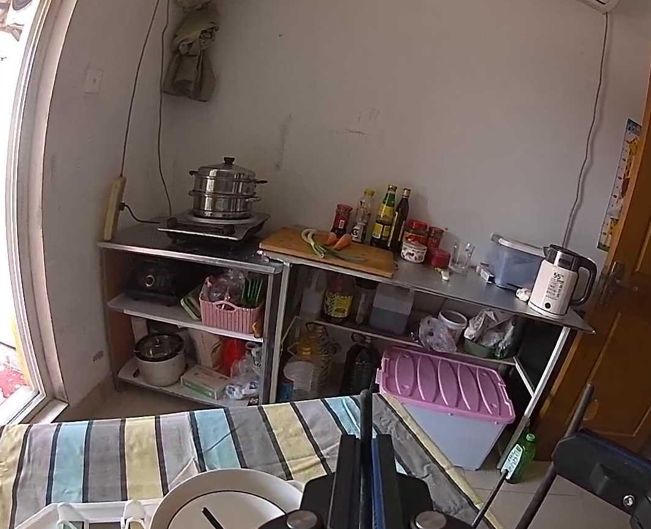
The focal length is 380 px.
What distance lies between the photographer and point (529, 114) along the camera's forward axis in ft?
4.52

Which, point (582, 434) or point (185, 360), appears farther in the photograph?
point (185, 360)

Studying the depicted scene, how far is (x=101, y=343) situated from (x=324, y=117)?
1314 millimetres

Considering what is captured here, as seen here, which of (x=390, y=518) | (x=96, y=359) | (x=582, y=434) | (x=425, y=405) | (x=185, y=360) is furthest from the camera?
(x=185, y=360)

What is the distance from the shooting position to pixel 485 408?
1.23m

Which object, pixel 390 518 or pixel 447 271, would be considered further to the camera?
pixel 447 271

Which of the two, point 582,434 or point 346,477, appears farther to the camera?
point 582,434

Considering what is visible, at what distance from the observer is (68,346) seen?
45.56 inches

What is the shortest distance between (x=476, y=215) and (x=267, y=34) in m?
1.23

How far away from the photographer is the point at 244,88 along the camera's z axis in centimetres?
153.5

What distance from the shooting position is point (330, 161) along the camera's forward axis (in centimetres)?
157.5

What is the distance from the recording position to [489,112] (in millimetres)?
1412

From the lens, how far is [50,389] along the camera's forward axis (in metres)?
1.12

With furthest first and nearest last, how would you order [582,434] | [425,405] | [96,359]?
1. [96,359]
2. [425,405]
3. [582,434]

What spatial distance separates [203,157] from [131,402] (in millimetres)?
1109

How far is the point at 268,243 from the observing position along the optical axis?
1.26 metres

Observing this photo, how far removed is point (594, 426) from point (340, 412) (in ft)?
4.98

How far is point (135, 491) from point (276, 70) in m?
1.61

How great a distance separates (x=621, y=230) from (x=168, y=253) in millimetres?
1612

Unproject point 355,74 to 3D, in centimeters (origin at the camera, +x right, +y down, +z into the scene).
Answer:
(10.0, -82.2, 147.3)

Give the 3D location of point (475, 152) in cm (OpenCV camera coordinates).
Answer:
(60.7, -49.9, 146.2)

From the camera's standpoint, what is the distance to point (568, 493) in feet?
3.92

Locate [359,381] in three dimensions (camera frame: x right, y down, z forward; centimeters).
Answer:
(14.7, 51.6, 160.9)
